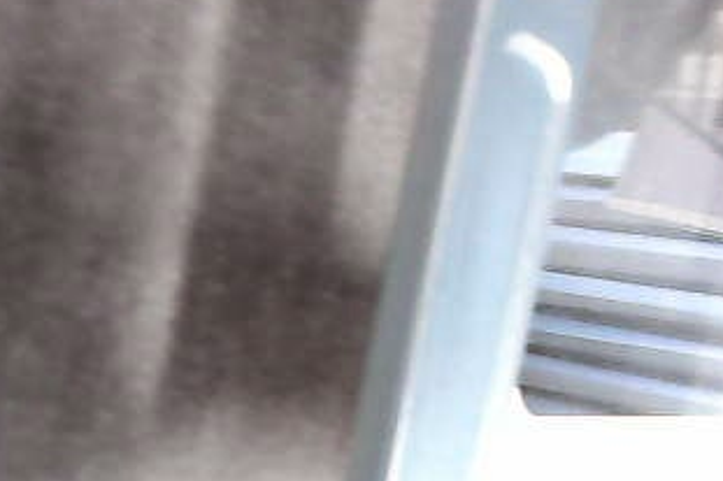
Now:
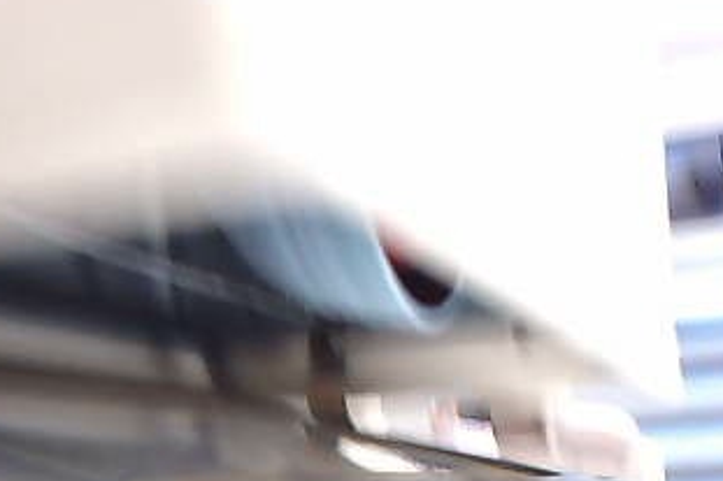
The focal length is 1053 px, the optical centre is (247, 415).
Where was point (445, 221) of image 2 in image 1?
out of view
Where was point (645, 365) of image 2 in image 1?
out of view
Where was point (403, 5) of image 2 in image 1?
out of view
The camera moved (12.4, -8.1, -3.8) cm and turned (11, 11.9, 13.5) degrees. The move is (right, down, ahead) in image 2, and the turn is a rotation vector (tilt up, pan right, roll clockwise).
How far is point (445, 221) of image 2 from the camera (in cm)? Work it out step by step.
Match in image 1: out of view, so can't triangulate
Depth by eye: about 14.9 cm
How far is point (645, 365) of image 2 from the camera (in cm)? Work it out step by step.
Match in image 1: out of view, so can't triangulate
Depth by eye: about 26.5 cm
